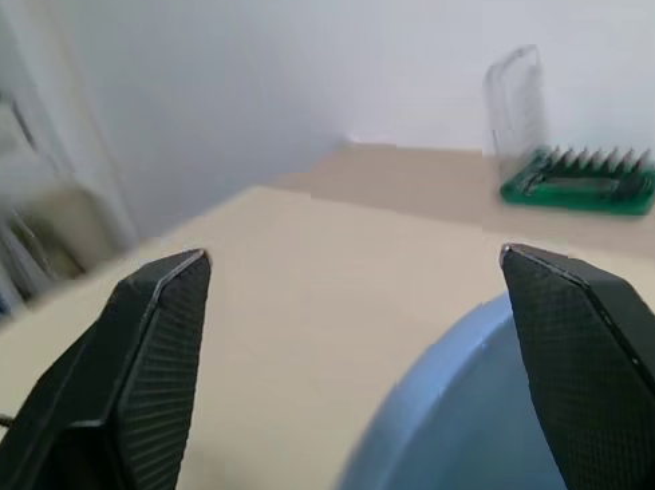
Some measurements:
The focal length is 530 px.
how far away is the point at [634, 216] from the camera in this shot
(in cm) It's 52.8 centimeters away.
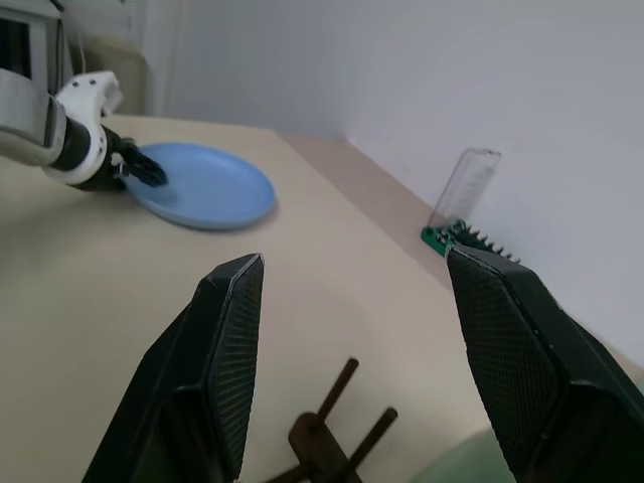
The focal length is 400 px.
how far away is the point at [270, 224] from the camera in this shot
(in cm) It's 51.7 centimeters away.
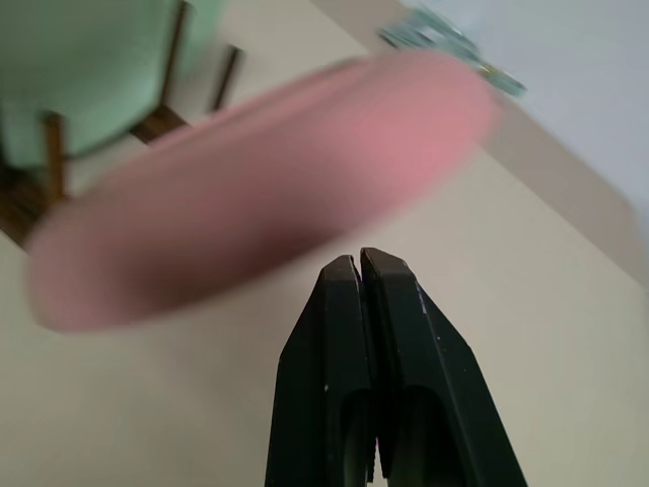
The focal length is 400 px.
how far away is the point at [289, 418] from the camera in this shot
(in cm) It's 5.7 centimeters away.
